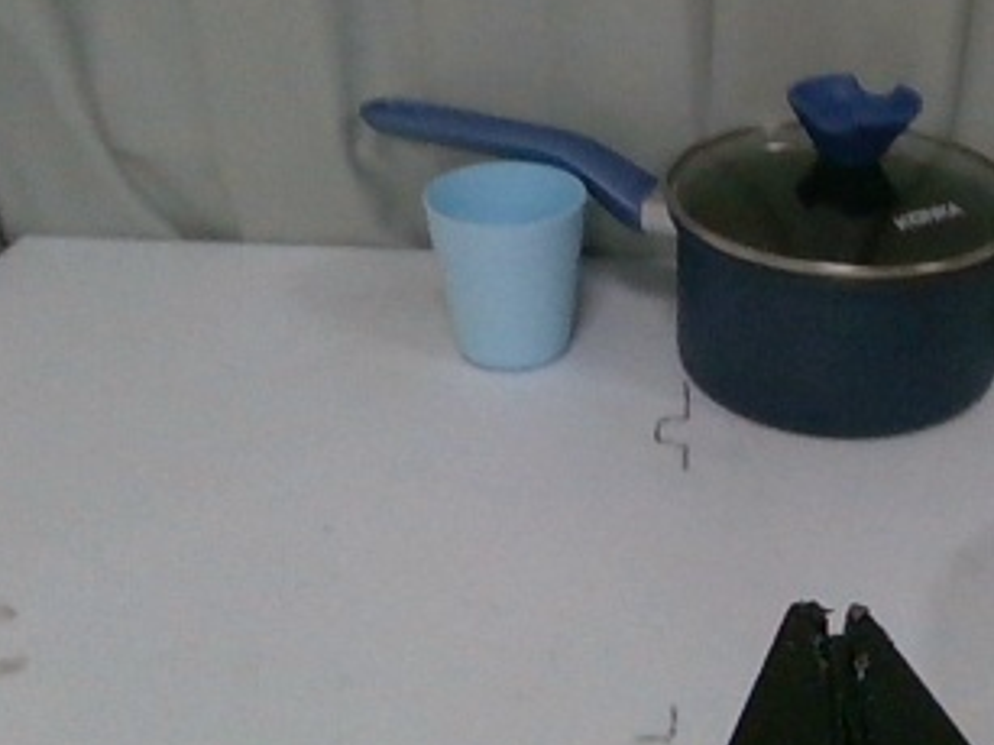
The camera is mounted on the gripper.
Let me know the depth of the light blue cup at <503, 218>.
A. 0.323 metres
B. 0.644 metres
B. 0.644 metres
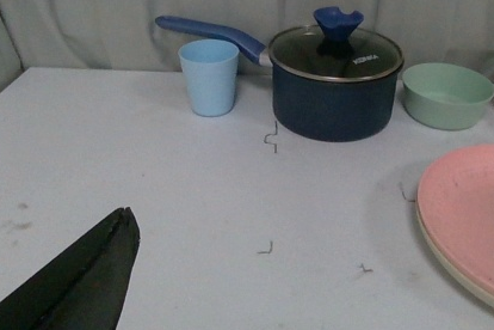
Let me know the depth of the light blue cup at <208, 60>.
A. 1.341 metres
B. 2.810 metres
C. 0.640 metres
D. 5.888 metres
C. 0.640 metres
